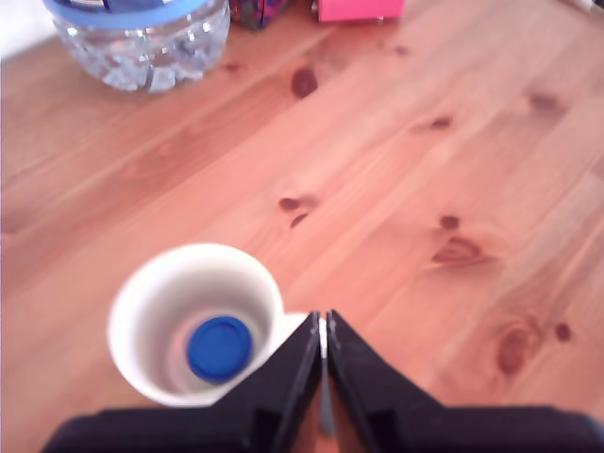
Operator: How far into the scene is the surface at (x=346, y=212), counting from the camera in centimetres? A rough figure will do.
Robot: 34cm.
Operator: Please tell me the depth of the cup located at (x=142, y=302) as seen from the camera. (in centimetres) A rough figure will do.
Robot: 23cm.
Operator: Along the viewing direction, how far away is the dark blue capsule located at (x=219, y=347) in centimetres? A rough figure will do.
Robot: 24cm.
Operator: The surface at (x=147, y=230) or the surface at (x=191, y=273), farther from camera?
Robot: The surface at (x=147, y=230).
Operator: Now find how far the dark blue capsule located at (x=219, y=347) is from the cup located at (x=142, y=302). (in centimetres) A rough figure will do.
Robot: 5cm.
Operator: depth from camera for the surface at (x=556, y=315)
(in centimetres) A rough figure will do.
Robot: 30cm.
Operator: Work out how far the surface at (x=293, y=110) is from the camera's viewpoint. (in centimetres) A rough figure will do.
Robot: 39cm.
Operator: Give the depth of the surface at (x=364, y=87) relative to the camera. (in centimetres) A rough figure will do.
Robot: 41cm.
